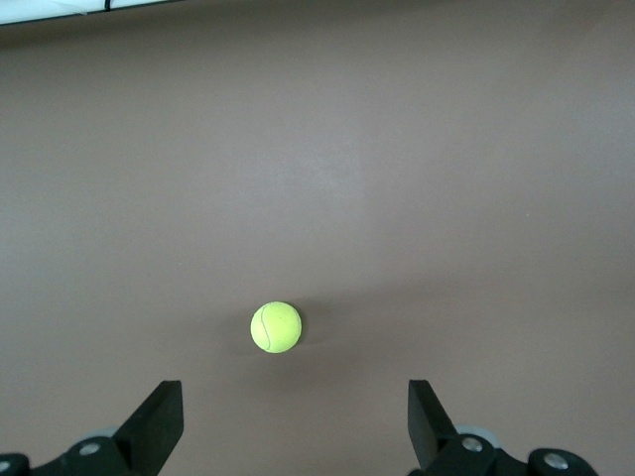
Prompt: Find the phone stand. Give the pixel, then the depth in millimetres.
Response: No phone stand in view, so I can't say.

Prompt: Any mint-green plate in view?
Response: no

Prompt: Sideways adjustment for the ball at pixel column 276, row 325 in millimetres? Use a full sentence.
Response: The left-right offset of the ball at pixel column 276, row 325 with respect to the end effector is 46 millimetres to the left.

